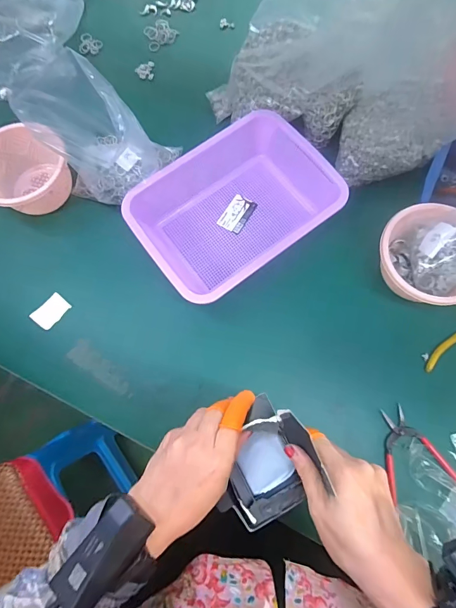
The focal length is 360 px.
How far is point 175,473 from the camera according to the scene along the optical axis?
314mm

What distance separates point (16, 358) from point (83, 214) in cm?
25.8

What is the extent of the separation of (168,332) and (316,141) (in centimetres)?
43.3

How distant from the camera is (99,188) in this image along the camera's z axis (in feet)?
1.97

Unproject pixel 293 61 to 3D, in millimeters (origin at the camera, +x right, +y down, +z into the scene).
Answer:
(115, -424, 612)

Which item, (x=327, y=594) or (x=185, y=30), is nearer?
(x=327, y=594)

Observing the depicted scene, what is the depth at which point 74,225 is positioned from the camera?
62.6 centimetres

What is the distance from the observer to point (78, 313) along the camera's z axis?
600 millimetres

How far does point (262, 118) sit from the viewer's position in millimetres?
585

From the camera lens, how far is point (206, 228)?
62.2 cm

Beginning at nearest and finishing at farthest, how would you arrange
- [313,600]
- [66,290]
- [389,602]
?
[389,602]
[313,600]
[66,290]

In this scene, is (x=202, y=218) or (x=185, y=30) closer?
(x=202, y=218)

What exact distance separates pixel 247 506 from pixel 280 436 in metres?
0.07

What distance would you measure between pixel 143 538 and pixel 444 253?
1.666 ft

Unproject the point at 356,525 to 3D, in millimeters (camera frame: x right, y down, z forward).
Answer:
(98, 167, 280)

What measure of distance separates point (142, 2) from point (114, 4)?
0.06m

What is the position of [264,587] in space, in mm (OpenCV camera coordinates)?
(32, 248, 329)

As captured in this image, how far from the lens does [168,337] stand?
2.000 feet

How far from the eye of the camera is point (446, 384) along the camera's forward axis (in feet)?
1.76

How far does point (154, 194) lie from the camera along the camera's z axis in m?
0.58

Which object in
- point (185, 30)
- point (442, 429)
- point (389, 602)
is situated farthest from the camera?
point (185, 30)

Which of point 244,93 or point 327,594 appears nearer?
point 327,594

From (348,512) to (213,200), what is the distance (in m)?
0.51
